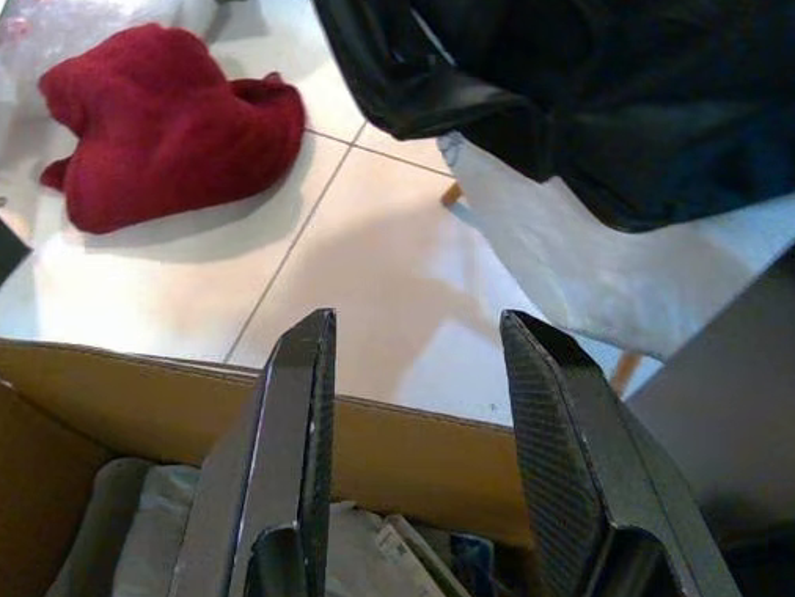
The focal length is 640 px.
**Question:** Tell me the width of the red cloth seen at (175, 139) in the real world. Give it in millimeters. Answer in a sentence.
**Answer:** Measured across, the red cloth seen at (175, 139) comes to 314 millimeters.

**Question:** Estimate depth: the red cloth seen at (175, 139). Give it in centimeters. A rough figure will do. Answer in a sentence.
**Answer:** Seen from the camera, the red cloth seen at (175, 139) lies at a depth of 83 centimeters.

